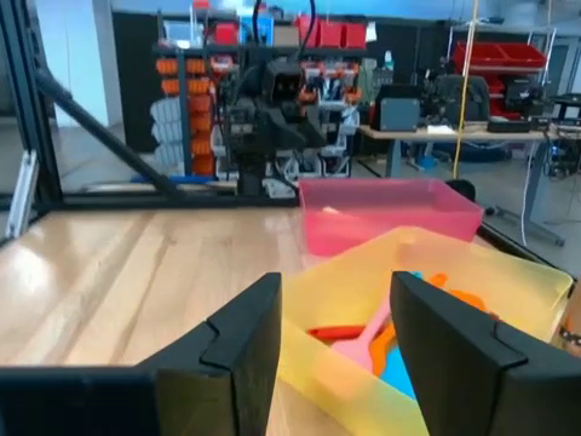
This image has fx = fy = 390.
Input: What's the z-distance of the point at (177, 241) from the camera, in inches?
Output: 23 in
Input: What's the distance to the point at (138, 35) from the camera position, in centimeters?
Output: 370 cm
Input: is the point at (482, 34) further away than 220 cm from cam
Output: Yes
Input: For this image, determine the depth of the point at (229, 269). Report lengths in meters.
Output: 0.51 m
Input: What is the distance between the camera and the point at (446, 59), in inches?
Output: 177 in
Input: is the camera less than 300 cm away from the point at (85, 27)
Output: No
